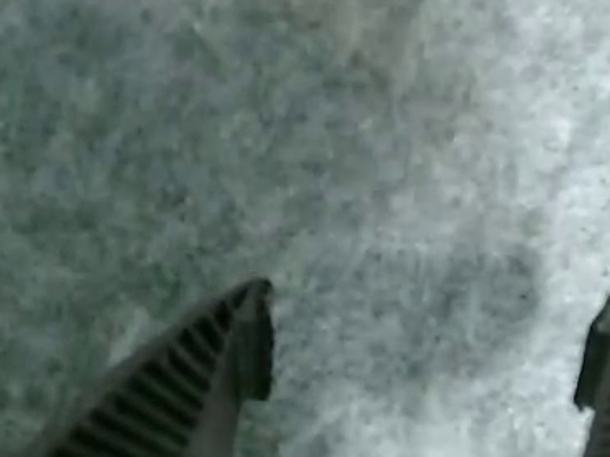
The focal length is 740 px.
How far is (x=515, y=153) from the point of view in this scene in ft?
0.45

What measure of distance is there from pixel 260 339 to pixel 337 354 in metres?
0.03

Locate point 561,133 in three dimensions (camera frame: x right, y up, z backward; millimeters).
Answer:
(48, 18, -137)

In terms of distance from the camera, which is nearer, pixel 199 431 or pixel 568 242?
pixel 199 431

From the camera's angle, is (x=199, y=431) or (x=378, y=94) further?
(x=378, y=94)

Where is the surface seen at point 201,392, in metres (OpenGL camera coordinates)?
(-0.014, -0.022, -0.103)

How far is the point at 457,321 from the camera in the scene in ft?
0.45

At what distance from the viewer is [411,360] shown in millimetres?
137

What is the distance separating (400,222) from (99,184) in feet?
0.19

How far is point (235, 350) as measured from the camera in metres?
0.11

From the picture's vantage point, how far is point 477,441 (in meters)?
0.14

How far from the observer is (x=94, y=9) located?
0.484 ft

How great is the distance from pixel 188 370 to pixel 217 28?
7.1cm

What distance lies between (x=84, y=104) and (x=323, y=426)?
0.08 m

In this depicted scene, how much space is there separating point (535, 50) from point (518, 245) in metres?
0.04

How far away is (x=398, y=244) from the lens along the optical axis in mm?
139

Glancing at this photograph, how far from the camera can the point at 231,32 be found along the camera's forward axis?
0.473 feet

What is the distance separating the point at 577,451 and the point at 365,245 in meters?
0.05

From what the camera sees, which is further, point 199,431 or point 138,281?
point 138,281

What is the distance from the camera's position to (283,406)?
139 mm

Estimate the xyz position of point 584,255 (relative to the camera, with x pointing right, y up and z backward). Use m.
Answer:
(0.051, -0.005, -0.135)
